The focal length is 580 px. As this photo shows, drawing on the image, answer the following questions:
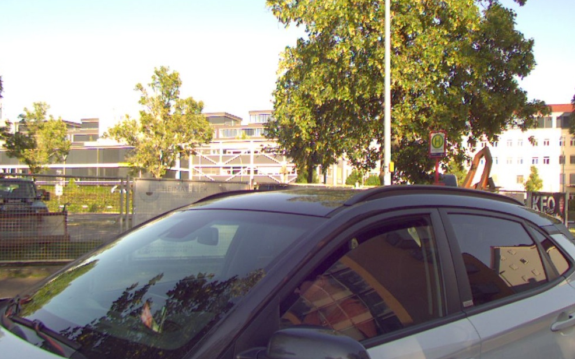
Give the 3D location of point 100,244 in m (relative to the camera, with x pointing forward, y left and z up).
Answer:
(2.73, 0.90, -0.30)

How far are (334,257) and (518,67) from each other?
13.6 m

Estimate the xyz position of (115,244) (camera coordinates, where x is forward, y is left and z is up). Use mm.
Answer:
(2501, 758, -276)

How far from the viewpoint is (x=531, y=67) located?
15.9 meters

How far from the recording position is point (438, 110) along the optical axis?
1524cm

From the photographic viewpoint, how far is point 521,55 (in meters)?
15.8

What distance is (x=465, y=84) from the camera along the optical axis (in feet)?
60.5

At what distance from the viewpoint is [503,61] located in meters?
16.3

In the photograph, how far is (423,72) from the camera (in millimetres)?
15826

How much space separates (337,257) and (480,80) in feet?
52.3

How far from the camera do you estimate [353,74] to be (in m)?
16.8

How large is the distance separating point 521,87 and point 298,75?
6.46m

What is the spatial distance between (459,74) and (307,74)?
5558 mm

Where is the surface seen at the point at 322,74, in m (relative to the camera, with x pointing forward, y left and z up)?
(16.29, -0.96, 2.80)

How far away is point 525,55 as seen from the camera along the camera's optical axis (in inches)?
623

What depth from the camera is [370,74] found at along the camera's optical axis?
17138 mm
